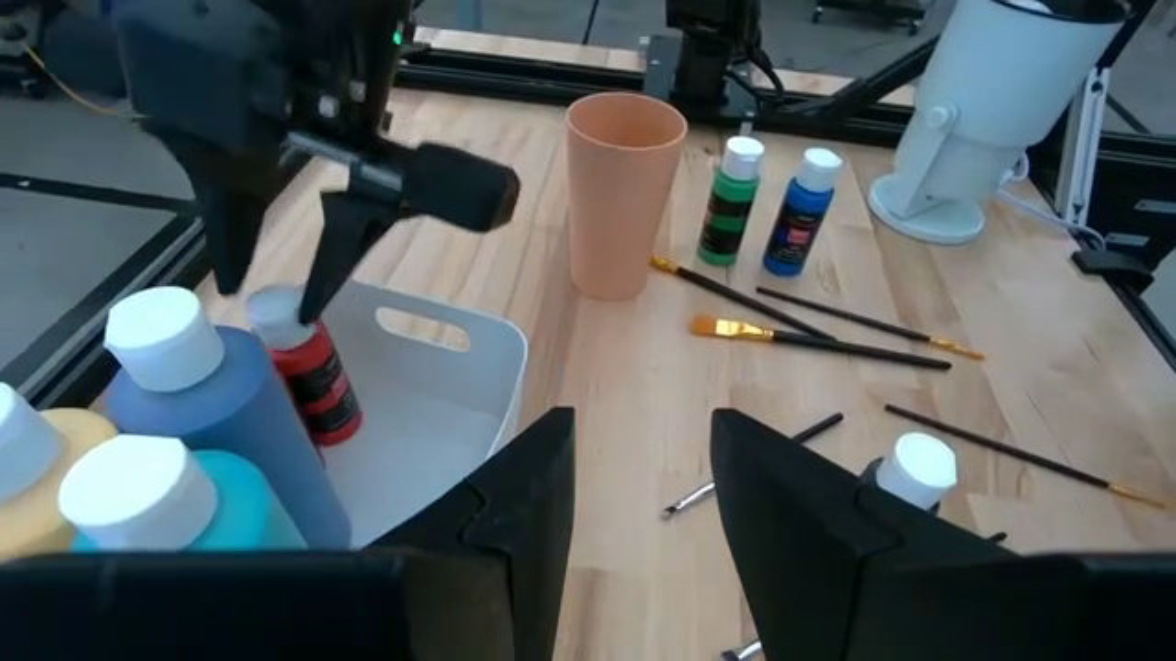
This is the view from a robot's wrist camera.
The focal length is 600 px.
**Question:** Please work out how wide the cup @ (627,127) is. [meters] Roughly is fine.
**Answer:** That'd be about 0.06 m.

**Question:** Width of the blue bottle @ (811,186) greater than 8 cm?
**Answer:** No

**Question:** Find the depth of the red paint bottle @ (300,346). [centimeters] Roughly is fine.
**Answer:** Around 28 cm.

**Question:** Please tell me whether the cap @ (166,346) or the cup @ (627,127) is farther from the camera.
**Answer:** the cup

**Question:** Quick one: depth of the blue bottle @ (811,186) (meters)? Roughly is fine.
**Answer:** Looks like 0.43 m.

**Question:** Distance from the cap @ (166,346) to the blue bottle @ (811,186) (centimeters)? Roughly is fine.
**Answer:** approx 40 cm

